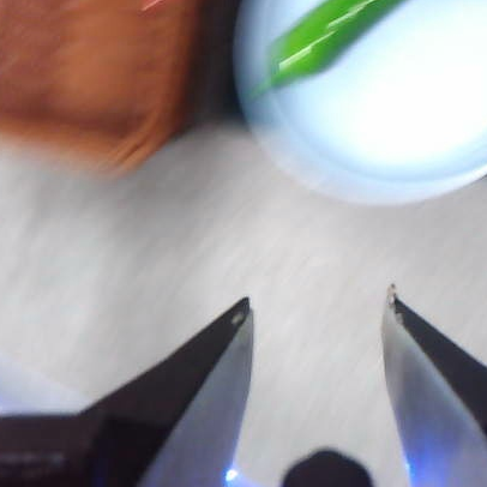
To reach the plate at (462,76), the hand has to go right.
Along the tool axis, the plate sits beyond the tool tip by 20.9 cm.
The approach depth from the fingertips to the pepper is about 22.9 cm.
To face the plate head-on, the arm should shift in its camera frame up.
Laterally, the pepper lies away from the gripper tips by 0.3 cm right.
